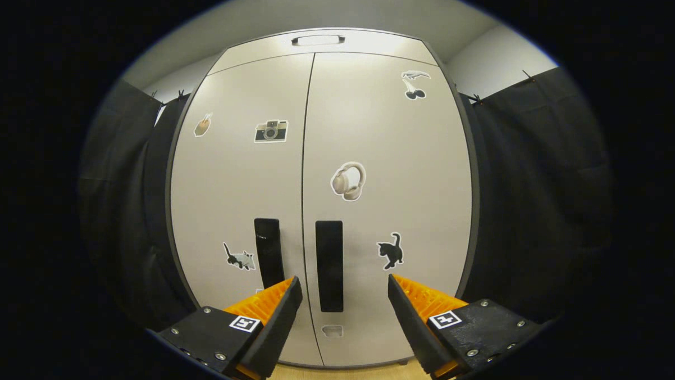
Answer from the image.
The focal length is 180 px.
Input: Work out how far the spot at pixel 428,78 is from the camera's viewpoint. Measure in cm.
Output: Its depth is about 25.1cm.
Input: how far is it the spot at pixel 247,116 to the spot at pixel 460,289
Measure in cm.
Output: It comes to 50.3cm.
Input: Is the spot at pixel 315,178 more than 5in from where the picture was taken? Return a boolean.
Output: true
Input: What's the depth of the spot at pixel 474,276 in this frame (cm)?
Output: It's 71.1cm away.
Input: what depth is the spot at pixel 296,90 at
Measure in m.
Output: Roughly 0.245m.
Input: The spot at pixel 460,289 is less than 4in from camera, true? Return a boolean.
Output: false
